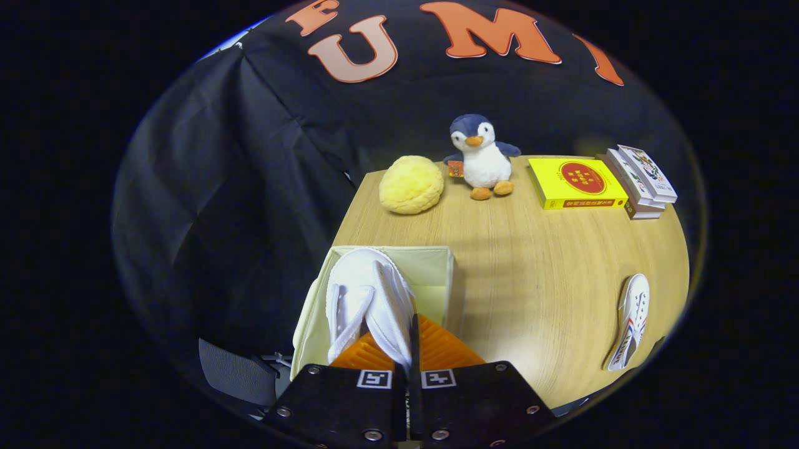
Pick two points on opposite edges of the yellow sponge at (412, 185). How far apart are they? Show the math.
True size ≈ 15.0 cm
Edges: (379, 185), (444, 185)
Apparent size = 444 - 379 = 65 px
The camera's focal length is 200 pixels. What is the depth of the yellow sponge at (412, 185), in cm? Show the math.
Depth = focal length * true size / apparent size = 200 * 15.0 / 65 = 46.2 cm
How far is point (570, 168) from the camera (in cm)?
38.9
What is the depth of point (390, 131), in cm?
71.1
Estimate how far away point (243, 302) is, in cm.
57.3
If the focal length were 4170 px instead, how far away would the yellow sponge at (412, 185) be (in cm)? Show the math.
Depth = focal length * true size / apparent size = 4170 * 15.0 / 65 = 962.3 cm
